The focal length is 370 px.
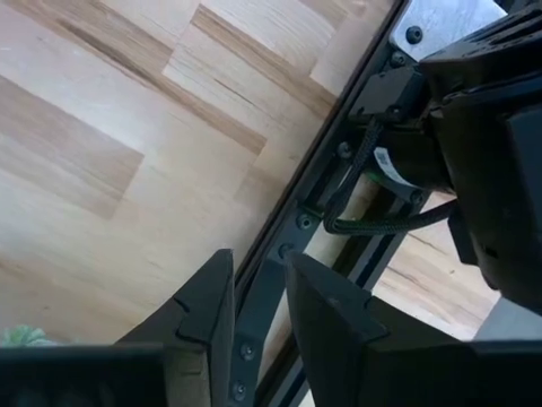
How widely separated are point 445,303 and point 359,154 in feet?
0.520

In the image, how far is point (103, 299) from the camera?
213 mm

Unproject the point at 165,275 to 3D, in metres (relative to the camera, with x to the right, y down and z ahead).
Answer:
(-0.065, 0.044, 0.220)

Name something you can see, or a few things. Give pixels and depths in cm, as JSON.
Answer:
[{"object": "black frame rail", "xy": [318, 185], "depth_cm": 21.2}]

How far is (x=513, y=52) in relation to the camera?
0.092m

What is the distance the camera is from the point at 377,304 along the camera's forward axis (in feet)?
0.247

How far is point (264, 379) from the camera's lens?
9.65 inches

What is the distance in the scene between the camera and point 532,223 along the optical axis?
0.094 metres

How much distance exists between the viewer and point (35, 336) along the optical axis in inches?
5.95

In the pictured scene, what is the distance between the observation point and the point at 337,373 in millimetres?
74

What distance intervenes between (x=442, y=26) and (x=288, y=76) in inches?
3.40

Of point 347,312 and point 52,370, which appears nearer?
point 52,370

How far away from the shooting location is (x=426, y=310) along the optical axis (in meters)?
0.276

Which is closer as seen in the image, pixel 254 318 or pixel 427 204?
pixel 254 318

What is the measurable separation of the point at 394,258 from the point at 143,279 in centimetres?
16.7

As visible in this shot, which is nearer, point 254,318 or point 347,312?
point 347,312

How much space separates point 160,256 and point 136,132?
7.4 centimetres

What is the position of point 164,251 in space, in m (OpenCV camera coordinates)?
(-0.065, 0.029, 0.218)
